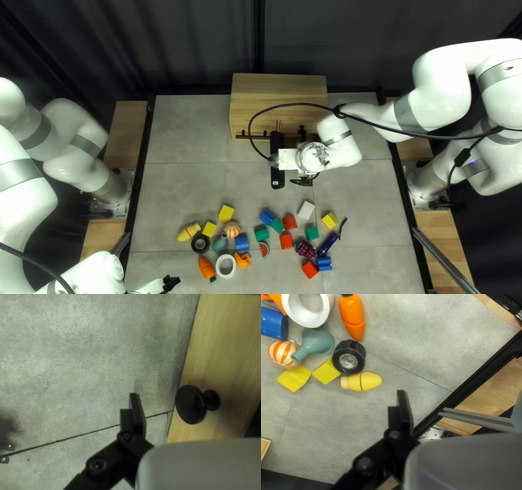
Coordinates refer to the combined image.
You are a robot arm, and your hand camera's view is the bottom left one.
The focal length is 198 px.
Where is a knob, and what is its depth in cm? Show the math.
Position in the image: (192, 408)
Edge pixels: (174, 400), (214, 410)
Size in pixels = √((214 - 174)² + (410 - 400)²) = 41 px
True size ≈ 3.4 cm
Depth = focal length · true size / size in pixels = 198 · 3.4 / 41 = 16.4 cm
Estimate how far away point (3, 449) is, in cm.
15.7
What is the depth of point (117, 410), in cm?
18.8
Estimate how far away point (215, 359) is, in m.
0.155
